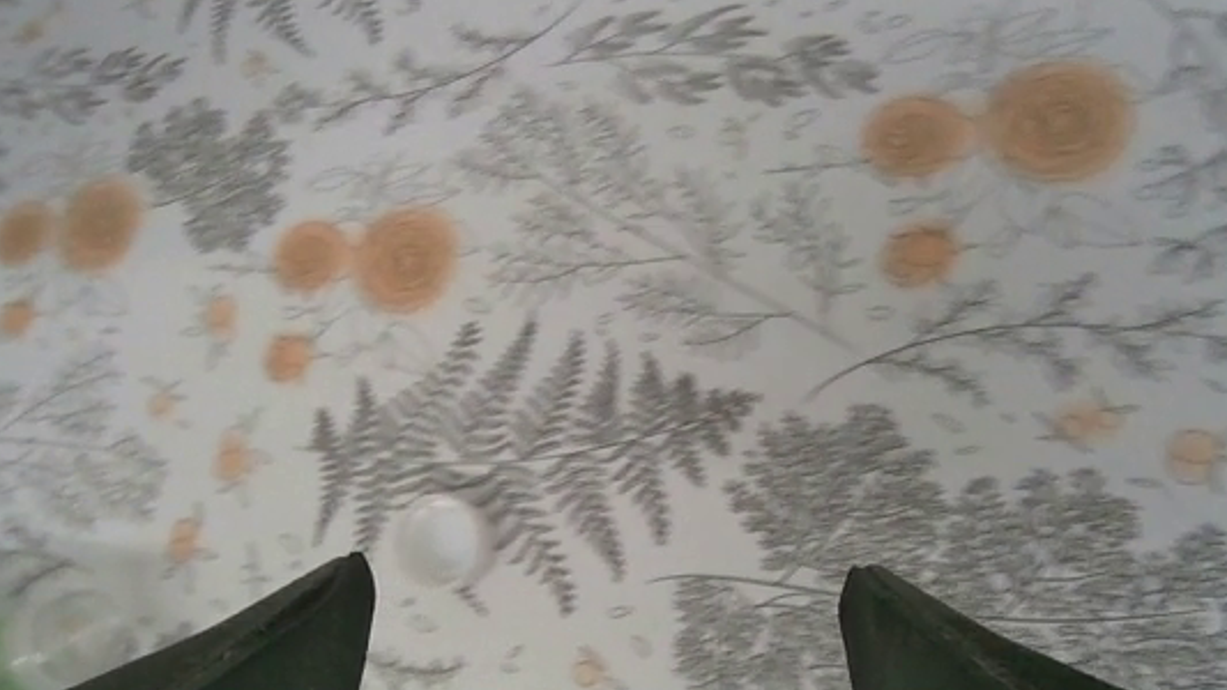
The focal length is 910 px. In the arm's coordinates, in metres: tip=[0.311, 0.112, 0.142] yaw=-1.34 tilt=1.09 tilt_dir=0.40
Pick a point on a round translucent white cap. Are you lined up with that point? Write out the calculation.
Round translucent white cap: at (440, 530)
Going straight down, the gripper lands at: (742, 609)
Error right in the image ≈ -0.093 m
Error up in the image ≈ 0.025 m
Image right, in the arm's axes = (cos(yaw), sin(yaw)) = (cos(-1.34), sin(-1.34)) = (0.229, -0.973)
Image up, in the arm's axes = (-sin(yaw), cos(yaw)) = (0.973, 0.229)
Move = error right × image right + error up × image up = -0.093 × (0.229, -0.973) + 0.025 × (0.973, 0.229) = (0.003, 0.096) m
Goal = tip + move = (0.311, 0.112) + (0.003, 0.096) = (0.314, 0.208) m
Length of the move = √(0.003² + 0.096²) = 0.096 m
Lined up (within 0.02 m)? 0.096 ≥ 0.02, so no
